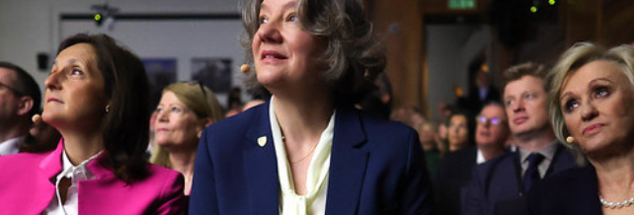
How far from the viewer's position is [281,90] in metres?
1.65

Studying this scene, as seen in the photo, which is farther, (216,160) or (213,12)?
(213,12)

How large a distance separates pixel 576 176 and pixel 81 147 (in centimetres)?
128

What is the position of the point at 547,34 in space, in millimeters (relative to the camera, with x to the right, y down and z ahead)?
(2790, -890, 9029)

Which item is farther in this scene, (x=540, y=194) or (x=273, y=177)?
(x=540, y=194)

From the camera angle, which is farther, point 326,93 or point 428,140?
point 428,140

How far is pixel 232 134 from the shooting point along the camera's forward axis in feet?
5.59

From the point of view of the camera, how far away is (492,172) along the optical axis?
316 centimetres

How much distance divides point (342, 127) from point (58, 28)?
15.7 meters

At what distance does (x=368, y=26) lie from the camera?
68.8 inches

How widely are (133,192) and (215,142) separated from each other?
0.97 feet

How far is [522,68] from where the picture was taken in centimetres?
330

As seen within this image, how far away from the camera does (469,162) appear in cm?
410

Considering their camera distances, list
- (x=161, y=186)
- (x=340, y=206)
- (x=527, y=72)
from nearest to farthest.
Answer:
(x=340, y=206)
(x=161, y=186)
(x=527, y=72)

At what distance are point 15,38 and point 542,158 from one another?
15108 millimetres

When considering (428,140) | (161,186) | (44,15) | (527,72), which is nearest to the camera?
(161,186)

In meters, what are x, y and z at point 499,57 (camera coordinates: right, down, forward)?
(2.80, -0.77, 11.47)

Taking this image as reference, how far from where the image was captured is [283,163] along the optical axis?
1.65m

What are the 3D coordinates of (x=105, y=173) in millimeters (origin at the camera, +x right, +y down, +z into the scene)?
(-529, 164, 1874)

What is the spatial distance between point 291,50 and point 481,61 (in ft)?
38.4

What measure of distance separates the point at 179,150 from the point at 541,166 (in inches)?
57.5

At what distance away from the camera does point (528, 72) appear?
3290 mm

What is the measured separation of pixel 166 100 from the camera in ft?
9.91
